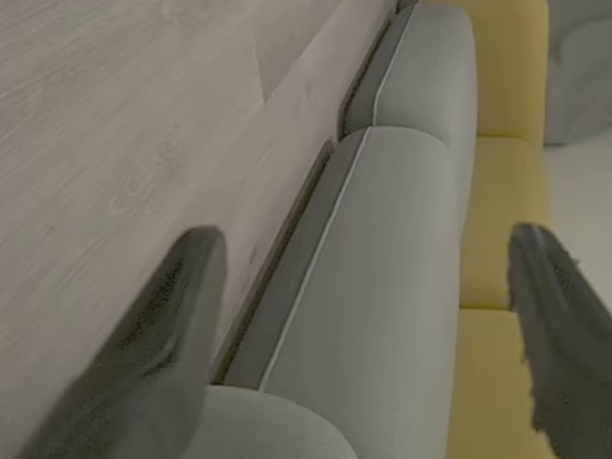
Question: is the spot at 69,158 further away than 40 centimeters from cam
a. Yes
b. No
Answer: a

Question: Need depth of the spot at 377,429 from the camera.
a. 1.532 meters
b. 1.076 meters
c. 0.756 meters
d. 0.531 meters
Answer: b

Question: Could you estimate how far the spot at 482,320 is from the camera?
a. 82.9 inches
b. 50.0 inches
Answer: a

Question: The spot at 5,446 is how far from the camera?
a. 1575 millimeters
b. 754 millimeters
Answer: b

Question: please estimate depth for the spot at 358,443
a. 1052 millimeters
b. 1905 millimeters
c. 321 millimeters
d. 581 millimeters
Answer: a

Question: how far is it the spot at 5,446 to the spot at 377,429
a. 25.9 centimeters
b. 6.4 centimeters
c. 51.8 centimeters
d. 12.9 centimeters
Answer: c

